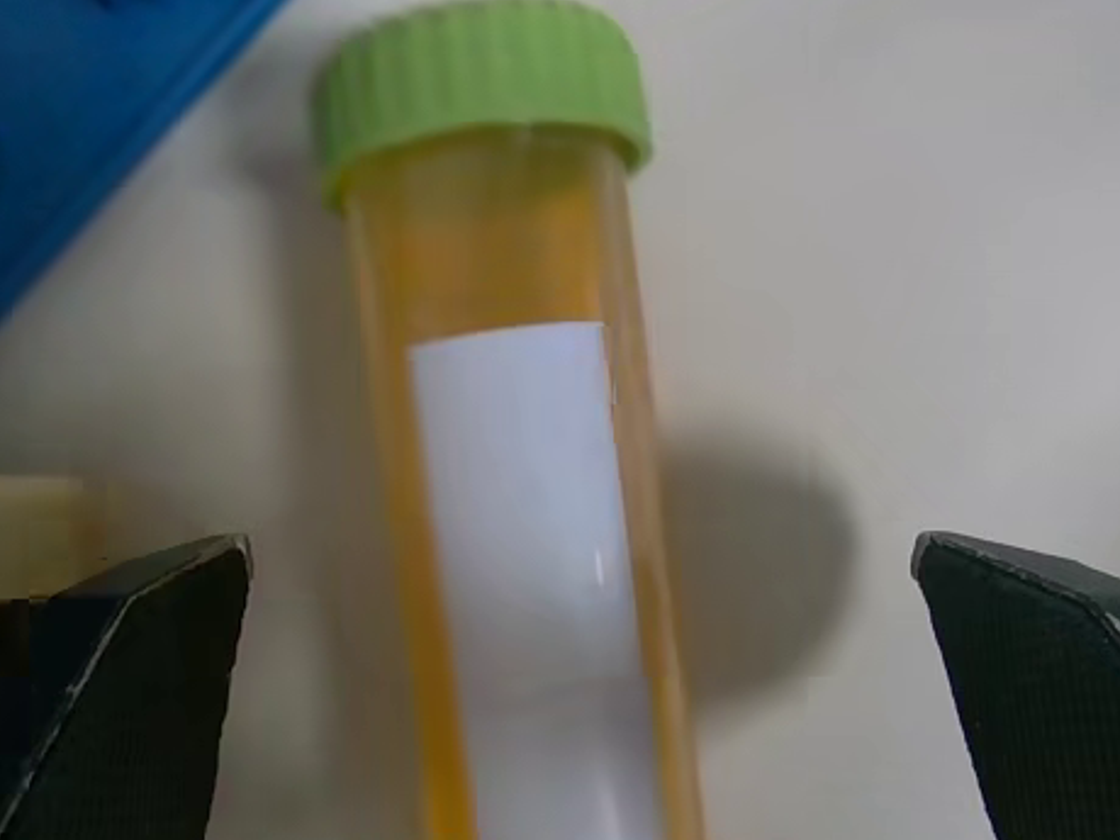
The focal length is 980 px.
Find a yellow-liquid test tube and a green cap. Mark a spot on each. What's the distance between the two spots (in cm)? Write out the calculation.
Yellow-liquid test tube: at (478, 122), depth: about 9.2 cm
Green cap: at (439, 69), depth: about 9.3 cm
Difference across the image: about 0.7 cm
Depth difference = 9.3 - 9.2 = 0.1 cm
Straight-line distance = sqrt(difference across the image^2 + depth difference^2) = sqrt(0.7^2 + 0.1^2) = 0.7 cm
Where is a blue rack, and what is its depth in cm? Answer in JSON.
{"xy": [88, 25], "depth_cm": 9.9}
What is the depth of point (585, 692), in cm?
9.3
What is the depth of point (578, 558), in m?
0.093
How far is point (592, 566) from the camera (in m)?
0.093
